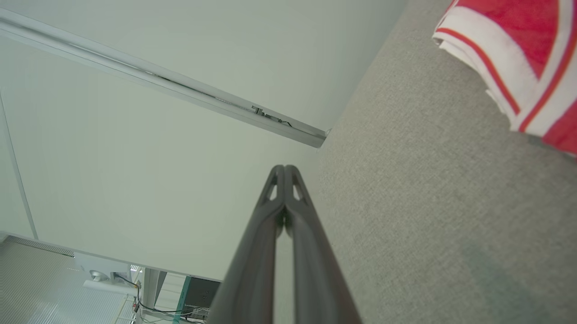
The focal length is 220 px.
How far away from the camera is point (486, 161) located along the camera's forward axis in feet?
0.466

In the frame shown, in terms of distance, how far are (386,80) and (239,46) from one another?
1.525ft

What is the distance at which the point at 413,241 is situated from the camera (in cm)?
17.2

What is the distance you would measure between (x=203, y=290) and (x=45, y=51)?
75.62 inches

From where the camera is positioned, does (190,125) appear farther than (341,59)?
Yes

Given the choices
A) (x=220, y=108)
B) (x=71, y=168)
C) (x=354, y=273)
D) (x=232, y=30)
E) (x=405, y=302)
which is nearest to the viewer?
(x=405, y=302)

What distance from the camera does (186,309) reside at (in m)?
1.725

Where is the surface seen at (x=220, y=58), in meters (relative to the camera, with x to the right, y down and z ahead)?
(-0.188, -0.288, 0.628)

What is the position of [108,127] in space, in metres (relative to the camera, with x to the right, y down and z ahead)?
(-0.599, -0.109, 0.731)

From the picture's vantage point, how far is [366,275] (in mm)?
205

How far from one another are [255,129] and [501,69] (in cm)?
66.3

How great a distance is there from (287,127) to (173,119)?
1.214 feet

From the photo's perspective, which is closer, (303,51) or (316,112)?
(303,51)

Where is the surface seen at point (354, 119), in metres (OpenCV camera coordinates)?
(0.103, -0.062, 0.341)

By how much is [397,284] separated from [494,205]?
9.1 centimetres

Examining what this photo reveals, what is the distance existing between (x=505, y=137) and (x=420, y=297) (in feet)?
0.402

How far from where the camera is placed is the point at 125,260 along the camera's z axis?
1078 mm

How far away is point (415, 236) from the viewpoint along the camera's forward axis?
172 millimetres

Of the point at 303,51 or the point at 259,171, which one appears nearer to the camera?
the point at 303,51

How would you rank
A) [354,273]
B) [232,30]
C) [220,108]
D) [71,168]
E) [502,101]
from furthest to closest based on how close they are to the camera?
[71,168] → [220,108] → [232,30] → [354,273] → [502,101]

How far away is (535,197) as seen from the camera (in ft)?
0.373

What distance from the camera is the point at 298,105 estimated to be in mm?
704

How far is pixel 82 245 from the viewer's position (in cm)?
103.5
